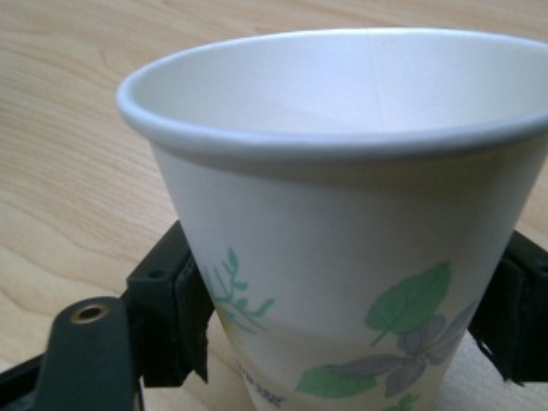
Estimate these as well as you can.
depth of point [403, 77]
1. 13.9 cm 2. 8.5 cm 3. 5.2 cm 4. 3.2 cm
2
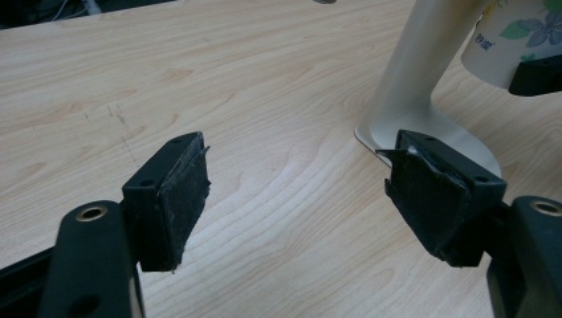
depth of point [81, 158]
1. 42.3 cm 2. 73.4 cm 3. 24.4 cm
3
